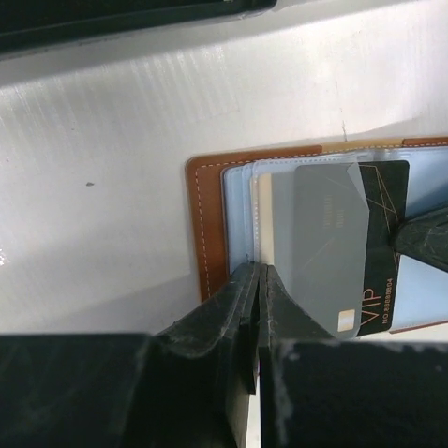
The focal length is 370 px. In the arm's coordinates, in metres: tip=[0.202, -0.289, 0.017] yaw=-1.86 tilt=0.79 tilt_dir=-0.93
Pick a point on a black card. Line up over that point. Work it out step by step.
Black card: at (383, 177)
Spot straight below the gripper: (247, 260)
Error right in the picture ≈ 0.058 m
Error up in the picture ≈ 0.034 m
Picture right, in the arm's axes = (cos(yaw), sin(yaw)) = (cos(-1.86), sin(-1.86)) = (-0.285, -0.958)
Picture up, in the arm's axes = (-sin(yaw), cos(yaw)) = (0.958, -0.285)
Move = error right × picture right + error up × picture up = 0.058 × (-0.285, -0.958) + 0.034 × (0.958, -0.285) = (0.016, -0.065) m
Target = tip + move = (0.202, -0.289) + (0.016, -0.065) = (0.218, -0.354) m
Distance to move = √(0.016² + (-0.065)²) = 0.067 m
Lined up to begin with (within 0.02 m)? 0.067 ≥ 0.02, so no
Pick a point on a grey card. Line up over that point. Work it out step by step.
Grey card: at (329, 234)
Spot straight below the gripper: (247, 260)
Error right in the picture ≈ 0.034 m
Error up in the picture ≈ 0.010 m
Picture right, in the arm's axes = (cos(yaw), sin(yaw)) = (cos(-1.86), sin(-1.86)) = (-0.285, -0.958)
Picture up, in the arm's axes = (-sin(yaw), cos(yaw)) = (0.958, -0.285)
Move = error right × picture right + error up × picture up = 0.034 × (-0.285, -0.958) + 0.010 × (0.958, -0.285) = (0.000, -0.035) m
Target = tip + move = (0.202, -0.289) + (0.000, -0.035) = (0.202, -0.324) m
Distance to move = √(0.000² + (-0.035)²) = 0.035 m
Lined up to begin with (within 0.02 m)? 0.035 ≥ 0.02, so no
